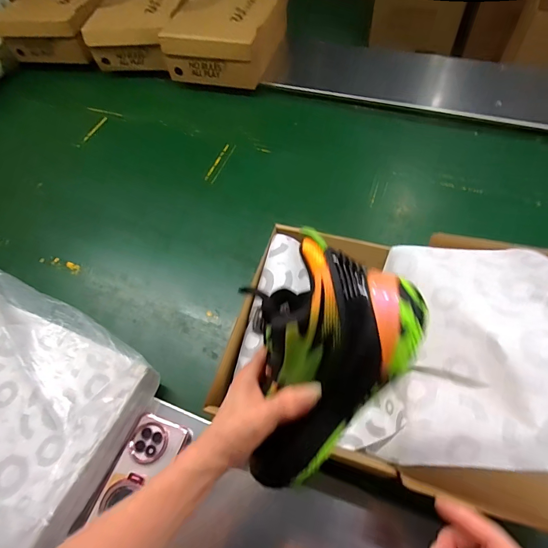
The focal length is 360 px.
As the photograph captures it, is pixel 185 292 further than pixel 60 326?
Yes

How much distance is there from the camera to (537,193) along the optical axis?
73.9 centimetres

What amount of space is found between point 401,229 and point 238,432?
537mm

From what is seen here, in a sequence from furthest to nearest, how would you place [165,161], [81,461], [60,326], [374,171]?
[165,161] → [374,171] → [60,326] → [81,461]

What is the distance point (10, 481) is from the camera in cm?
44.7

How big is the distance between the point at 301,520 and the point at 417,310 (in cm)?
55.8

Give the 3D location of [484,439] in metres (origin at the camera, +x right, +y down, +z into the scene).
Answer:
(0.208, 0.163, 0.357)

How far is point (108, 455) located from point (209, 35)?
917 mm

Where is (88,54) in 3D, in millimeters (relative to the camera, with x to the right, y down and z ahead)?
(-535, -632, 1023)

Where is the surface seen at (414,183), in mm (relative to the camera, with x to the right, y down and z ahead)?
(302, -194, 768)

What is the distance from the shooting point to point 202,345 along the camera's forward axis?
0.607 meters

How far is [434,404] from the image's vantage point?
40.8 cm

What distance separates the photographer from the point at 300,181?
78.7 cm

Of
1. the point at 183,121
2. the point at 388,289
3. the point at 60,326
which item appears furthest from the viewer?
the point at 183,121

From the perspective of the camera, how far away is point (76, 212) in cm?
80.3

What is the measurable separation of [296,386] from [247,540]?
47.5 cm

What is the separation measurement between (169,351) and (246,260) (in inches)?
8.64

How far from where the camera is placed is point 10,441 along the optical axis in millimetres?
476

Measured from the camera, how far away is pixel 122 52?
99.3 centimetres

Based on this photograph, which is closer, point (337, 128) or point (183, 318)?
point (183, 318)

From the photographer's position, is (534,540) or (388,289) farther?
(534,540)

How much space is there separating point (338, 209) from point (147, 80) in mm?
735

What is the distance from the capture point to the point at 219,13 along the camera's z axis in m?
0.908
